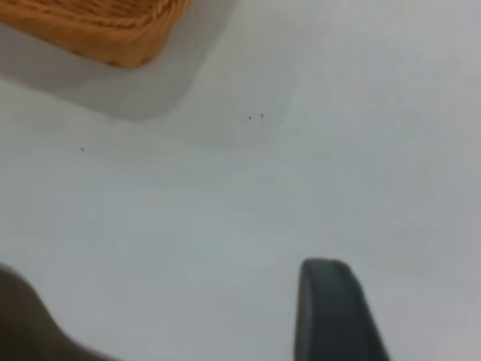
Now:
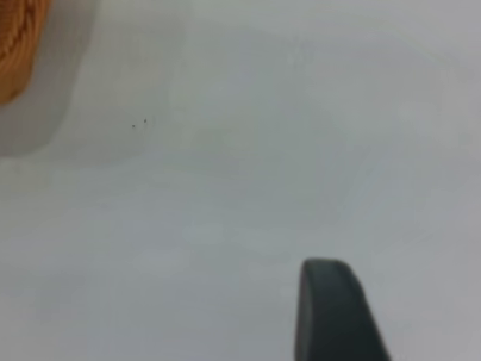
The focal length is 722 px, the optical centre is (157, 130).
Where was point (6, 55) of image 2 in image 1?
[153, 20]
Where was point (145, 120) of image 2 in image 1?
[263, 115]
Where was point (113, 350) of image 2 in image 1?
[185, 325]
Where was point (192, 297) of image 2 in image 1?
[272, 295]
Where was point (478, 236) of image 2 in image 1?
out of view
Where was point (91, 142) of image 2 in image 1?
[205, 123]
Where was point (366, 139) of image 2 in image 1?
out of view
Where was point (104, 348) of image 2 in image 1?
[176, 320]
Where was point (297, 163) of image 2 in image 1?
[405, 192]
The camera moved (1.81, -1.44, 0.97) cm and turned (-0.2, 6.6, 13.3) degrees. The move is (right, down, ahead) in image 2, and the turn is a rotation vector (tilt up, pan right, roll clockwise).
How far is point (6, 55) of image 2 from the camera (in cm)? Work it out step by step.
Match in image 1: (153, 20)
Lens distortion: small
With the camera's turn undone = (153, 20) rotated by (0.2, -6.6, -13.3) degrees = (44, 30)
Shift in x = 44 - 6 = 38 px
Pixels from centre = 44 - 157 = -113 px
Depth = (focal length · move right - pixels from centre · move ahead) / shift = (722 · 1.81 - (-113) · 0.97) / 38 = (1306.82 - (-109.61)) / 38 = 1416.43 / 38 = 37.3 cm
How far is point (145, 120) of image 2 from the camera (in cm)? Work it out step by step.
Match in image 1: (263, 115)
Lens distortion: small
With the camera's turn undone = (263, 115) rotated by (0.2, -6.6, -13.3) degrees = (173, 98)
Shift in x = 173 - 145 = 28 px
Pixels from centre = 173 - 157 = 16 px
Depth = (focal length · move right - pixels from centre · move ahead) / shift = (722 · 1.81 - 16 · 0.97) / 28 = (1306.82 - 15.52) / 28 = 1291.3 / 28 = 46.1 cm
